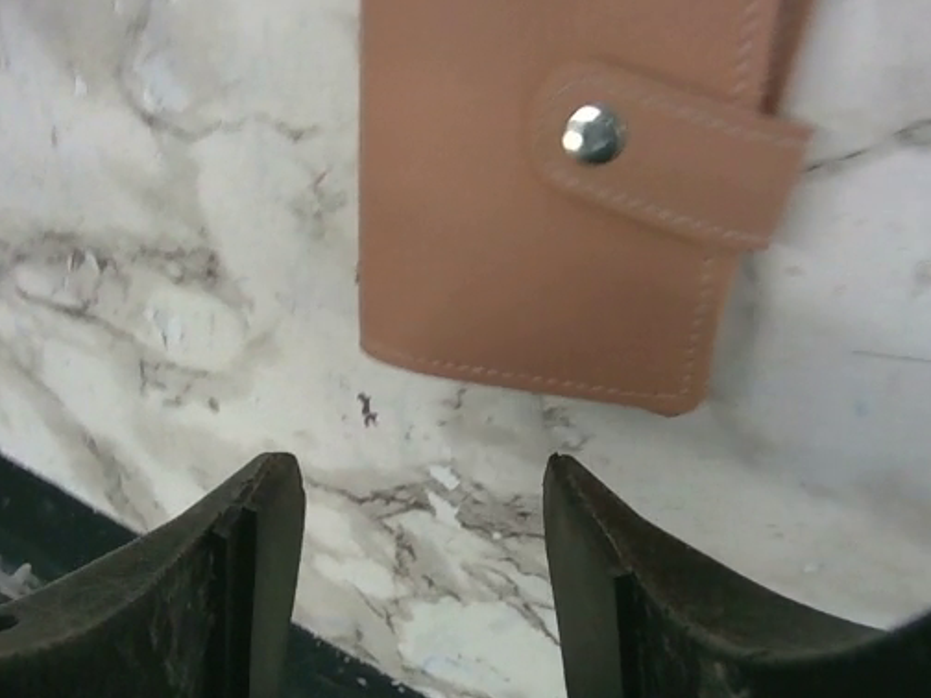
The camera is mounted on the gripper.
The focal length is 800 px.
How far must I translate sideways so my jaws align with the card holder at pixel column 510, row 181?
Right 1.7 centimetres.

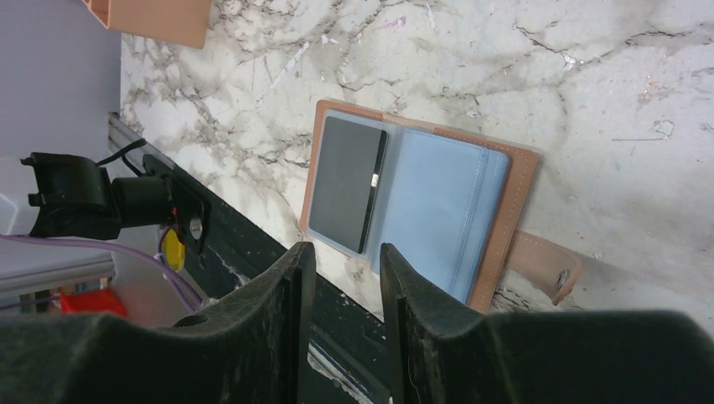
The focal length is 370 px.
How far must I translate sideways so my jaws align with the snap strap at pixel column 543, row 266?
Right 9.8 centimetres.

